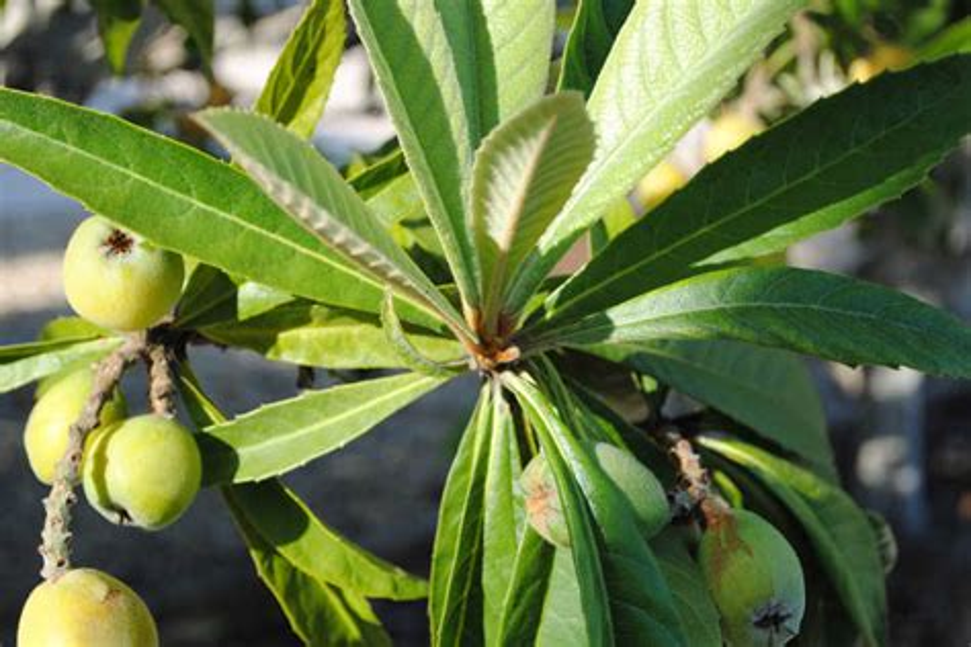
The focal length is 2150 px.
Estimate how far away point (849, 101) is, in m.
0.60
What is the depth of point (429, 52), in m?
0.58
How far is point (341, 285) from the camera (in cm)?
61.4
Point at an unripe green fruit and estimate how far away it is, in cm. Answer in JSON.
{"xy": [617, 473], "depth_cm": 58.6}
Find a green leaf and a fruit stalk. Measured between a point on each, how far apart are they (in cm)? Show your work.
Green leaf: at (322, 201), depth ≈ 50.9 cm
Fruit stalk: at (74, 457), depth ≈ 60.8 cm
Offset across the image ≈ 10.2 cm
Depth offset = 60.8 − 50.9 = 9.9 cm
Total distance = √(offset across the image² + depth offset²) = √(10.2² + 9.9²) = 14.2 cm
